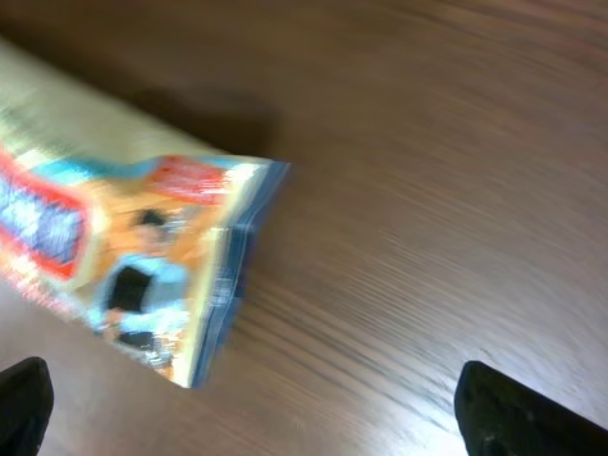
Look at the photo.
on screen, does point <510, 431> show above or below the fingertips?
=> below
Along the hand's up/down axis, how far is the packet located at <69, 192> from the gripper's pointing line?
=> up: 0.7cm
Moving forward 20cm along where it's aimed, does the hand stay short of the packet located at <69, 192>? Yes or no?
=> no
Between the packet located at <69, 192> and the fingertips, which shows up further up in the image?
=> the packet located at <69, 192>
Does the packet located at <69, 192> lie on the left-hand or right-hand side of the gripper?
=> left
